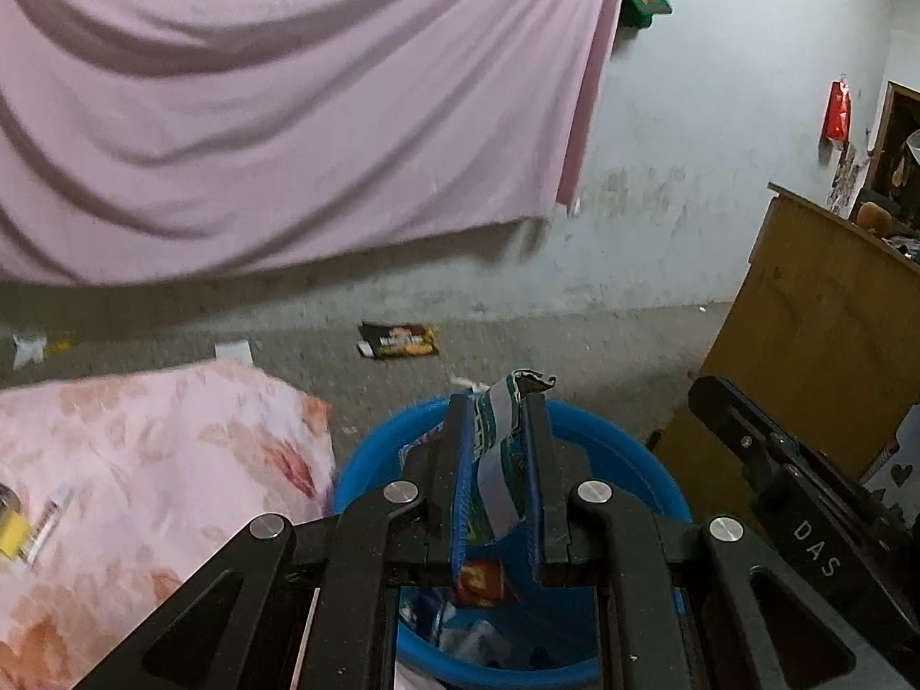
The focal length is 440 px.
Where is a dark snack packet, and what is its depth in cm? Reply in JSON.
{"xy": [398, 341], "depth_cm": 116.2}
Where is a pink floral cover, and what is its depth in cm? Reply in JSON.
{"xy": [136, 457], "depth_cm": 17.8}
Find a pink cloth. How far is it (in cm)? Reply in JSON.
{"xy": [263, 68], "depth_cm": 70.6}
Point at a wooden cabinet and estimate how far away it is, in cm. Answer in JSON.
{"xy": [823, 330], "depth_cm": 52.4}
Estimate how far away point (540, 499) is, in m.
0.08
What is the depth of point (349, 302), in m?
1.13
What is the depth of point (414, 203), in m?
0.98
